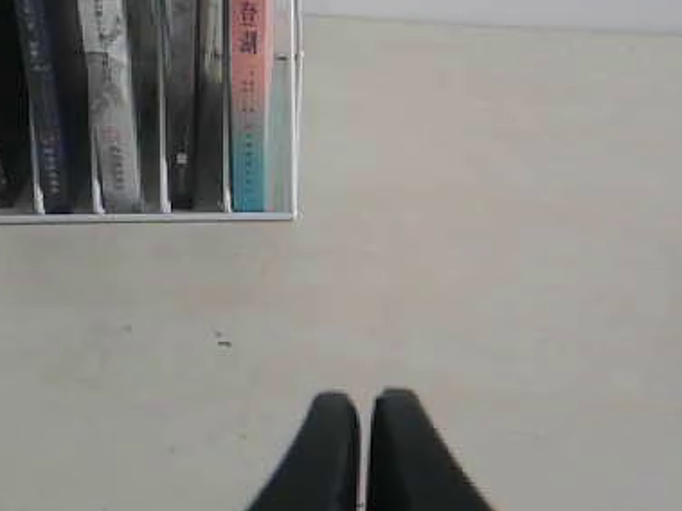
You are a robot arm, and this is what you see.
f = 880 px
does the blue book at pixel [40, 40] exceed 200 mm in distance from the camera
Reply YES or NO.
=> YES.
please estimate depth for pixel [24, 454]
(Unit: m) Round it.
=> Roughly 0.34 m.
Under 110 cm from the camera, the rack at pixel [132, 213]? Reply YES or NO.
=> YES.
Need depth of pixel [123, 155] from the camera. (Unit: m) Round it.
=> Roughly 0.44 m.
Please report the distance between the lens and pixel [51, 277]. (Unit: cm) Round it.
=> Roughly 42 cm.
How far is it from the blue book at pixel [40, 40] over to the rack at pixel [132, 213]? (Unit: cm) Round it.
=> Roughly 10 cm.
